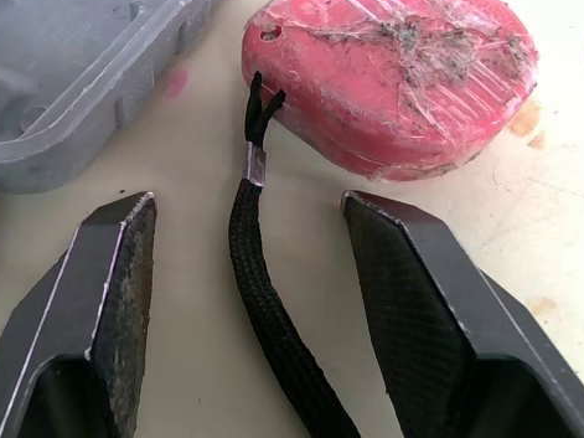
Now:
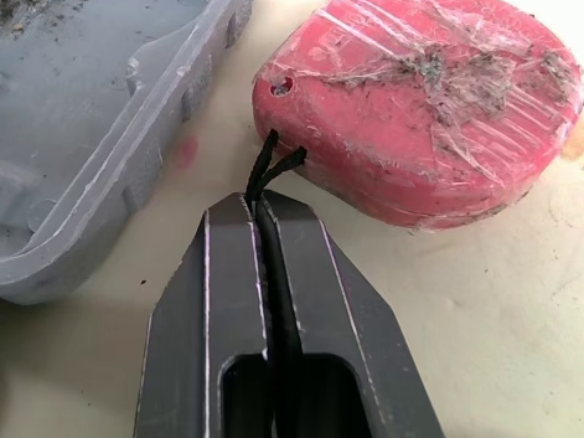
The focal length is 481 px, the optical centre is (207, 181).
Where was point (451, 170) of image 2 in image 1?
[411, 124]
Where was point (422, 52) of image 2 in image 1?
[402, 20]
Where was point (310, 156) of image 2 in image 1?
[288, 100]
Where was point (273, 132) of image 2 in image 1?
[257, 74]
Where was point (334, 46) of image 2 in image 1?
[324, 4]
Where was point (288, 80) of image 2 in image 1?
[277, 27]
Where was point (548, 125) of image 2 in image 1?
[501, 98]
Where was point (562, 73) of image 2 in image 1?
[521, 55]
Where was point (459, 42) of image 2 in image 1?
[436, 16]
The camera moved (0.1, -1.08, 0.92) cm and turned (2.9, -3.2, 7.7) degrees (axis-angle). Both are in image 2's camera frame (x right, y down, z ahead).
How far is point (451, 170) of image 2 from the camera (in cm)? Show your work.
In image 1: (411, 124)
Lens distortion: small
With the camera's turn undone = (411, 124) rotated by (-2.9, 3.2, -7.7) degrees = (434, 118)
Shift in y = 118 - 170 = -52 px
Pixels from centre = 118 - 181 = -63 px
Depth = (focal length · move down - pixels from centre · move ahead) / shift = (481 · (-1.08) - (-63) · 0.92) / (-52) = (-519.48 - (-57.96)) / (-52) = -461.52 / (-52) = 8.9 cm
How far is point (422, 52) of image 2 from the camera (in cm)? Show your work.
In image 1: (402, 20)
Lens distortion: small
With the camera's turn undone = (402, 20) rotated by (-2.9, 3.2, -7.7) degrees = (408, 17)
Shift in y = 17 - 52 = -35 px
Pixels from centre = 17 - 181 = -164 px
Depth = (focal length · move down - pixels from centre · move ahead) / shift = (481 · (-1.08) - (-164) · 0.92) / (-35) = (-519.48 - (-150.88)) / (-35) = -368.6 / (-35) = 10.5 cm
